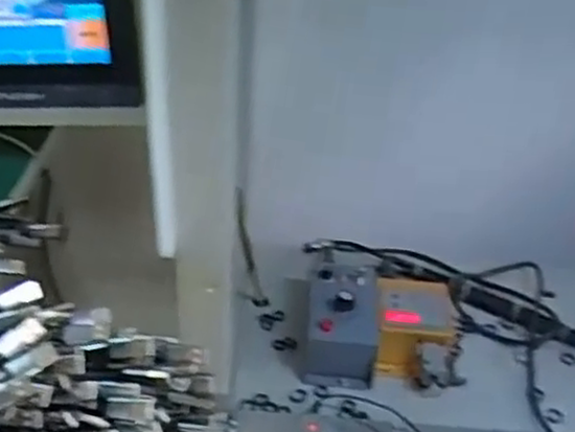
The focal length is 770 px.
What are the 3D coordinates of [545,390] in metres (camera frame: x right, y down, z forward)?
(0.256, 0.174, 0.775)

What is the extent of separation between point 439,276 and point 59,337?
0.537 metres

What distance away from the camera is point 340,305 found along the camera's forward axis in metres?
0.792

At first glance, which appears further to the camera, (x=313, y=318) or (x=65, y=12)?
(x=313, y=318)

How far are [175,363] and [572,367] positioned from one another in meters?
0.479

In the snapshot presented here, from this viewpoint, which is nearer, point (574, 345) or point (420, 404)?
point (420, 404)

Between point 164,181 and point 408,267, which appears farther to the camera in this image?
point 408,267

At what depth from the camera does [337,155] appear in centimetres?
99.2

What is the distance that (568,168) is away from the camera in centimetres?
92.5

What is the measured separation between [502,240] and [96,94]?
57.5cm

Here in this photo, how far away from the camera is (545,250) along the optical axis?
955mm

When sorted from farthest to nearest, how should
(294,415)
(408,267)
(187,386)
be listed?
(408,267) > (294,415) > (187,386)

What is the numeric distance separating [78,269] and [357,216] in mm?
364

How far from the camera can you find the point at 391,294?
0.808 m

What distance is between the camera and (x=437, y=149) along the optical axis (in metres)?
0.979

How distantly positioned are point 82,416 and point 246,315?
39.8cm

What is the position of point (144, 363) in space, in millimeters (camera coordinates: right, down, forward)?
(-93, 96, 491)

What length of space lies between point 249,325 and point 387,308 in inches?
5.90

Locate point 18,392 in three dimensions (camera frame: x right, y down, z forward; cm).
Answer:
(-15.0, 9.9, 41.5)

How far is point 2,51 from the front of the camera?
0.587 metres

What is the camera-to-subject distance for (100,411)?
46.1 centimetres

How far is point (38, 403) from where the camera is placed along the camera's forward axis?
0.424 m

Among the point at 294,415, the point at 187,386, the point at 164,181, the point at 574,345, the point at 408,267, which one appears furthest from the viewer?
the point at 408,267
